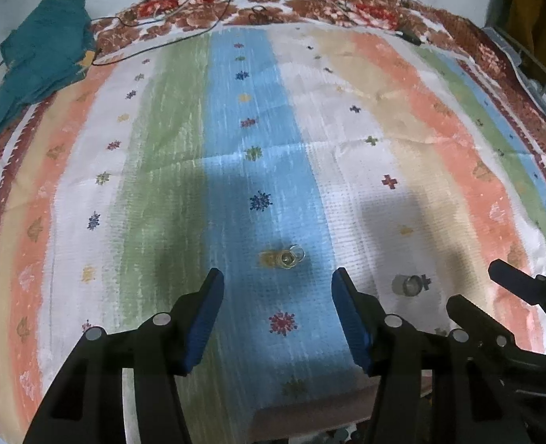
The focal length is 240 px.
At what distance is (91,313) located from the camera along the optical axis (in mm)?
174

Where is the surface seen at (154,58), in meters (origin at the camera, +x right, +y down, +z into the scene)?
(-0.242, -0.327, 0.367)

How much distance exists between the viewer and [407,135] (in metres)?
0.280

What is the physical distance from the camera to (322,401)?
0.518ft

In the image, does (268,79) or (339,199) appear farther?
(268,79)

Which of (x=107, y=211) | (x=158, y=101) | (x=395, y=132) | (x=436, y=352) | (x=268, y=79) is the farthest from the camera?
(x=268, y=79)

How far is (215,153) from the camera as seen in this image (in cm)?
26.3

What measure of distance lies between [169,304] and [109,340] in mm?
130

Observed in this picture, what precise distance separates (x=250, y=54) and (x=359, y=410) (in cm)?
52.3

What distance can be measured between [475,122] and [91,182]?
2.142ft

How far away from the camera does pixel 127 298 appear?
186mm

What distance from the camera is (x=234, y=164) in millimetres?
256

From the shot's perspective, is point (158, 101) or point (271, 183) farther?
point (158, 101)

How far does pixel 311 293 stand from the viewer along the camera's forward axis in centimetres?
20.0

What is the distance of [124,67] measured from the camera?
1.184 feet

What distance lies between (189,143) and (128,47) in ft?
1.474

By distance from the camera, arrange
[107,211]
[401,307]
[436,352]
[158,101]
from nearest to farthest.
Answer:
[436,352]
[401,307]
[107,211]
[158,101]

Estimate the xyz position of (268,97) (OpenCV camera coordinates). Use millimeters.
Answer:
(-7, -173, 307)

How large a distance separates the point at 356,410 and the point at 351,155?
260 millimetres

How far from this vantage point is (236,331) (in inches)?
7.20

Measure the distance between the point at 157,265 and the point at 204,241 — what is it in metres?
0.050

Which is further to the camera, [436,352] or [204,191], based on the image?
[204,191]

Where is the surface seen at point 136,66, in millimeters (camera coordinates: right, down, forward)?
(-276, -308, 357)
